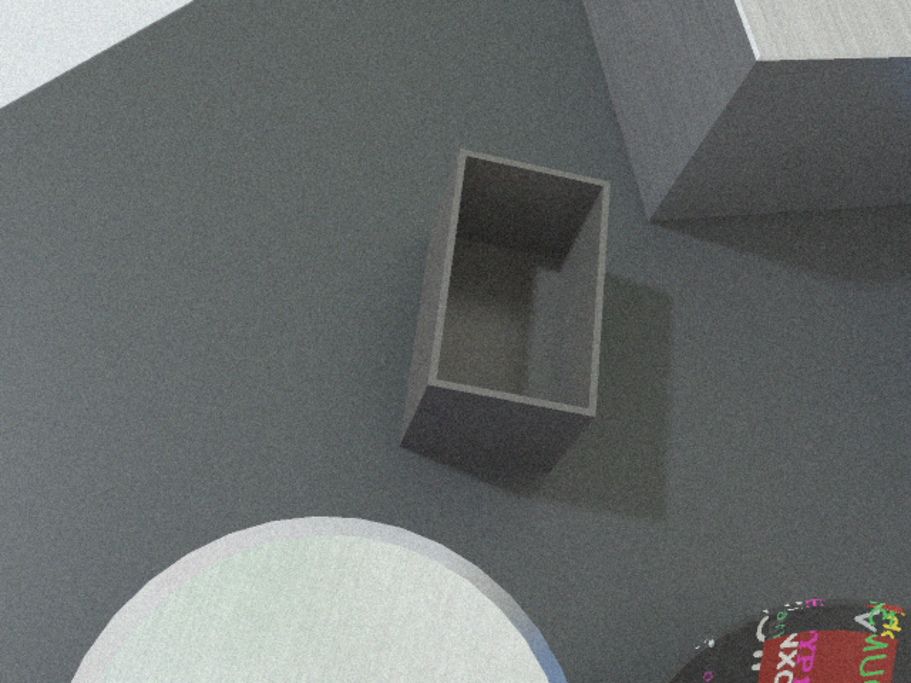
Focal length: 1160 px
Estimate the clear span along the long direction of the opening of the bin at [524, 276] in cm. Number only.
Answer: 6.2
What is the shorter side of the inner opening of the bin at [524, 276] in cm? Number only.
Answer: 3.6
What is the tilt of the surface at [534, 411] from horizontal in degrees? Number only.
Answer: 88
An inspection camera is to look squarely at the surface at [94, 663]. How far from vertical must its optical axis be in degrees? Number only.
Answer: 45
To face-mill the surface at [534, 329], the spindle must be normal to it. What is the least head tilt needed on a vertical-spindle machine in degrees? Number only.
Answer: 0
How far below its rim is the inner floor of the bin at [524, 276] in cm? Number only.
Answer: 3.8
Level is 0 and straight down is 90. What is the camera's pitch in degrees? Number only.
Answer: 62
